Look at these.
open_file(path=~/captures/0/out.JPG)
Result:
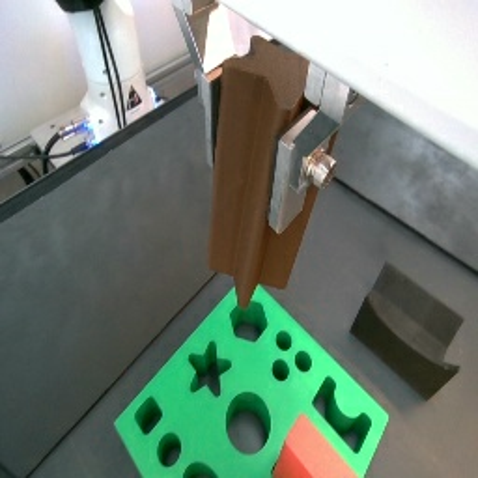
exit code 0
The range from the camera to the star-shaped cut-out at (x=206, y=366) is 404 mm.
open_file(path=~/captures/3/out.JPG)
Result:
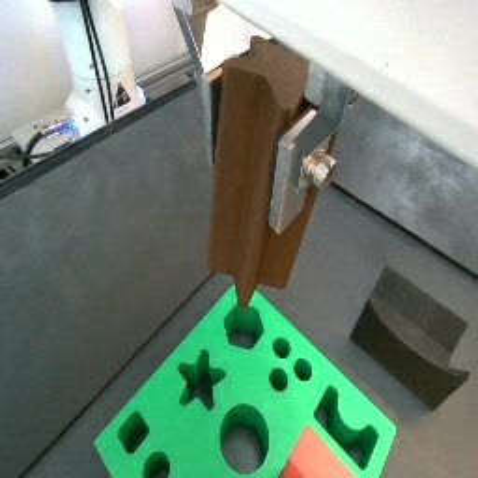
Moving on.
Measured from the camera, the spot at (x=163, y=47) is 969 mm away.
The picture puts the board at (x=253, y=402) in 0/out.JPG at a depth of 369 mm.
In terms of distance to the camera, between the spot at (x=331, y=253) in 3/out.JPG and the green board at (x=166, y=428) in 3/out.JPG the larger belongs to the spot at (x=331, y=253) in 3/out.JPG.
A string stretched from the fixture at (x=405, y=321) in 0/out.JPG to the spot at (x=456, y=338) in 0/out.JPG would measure 77 mm.
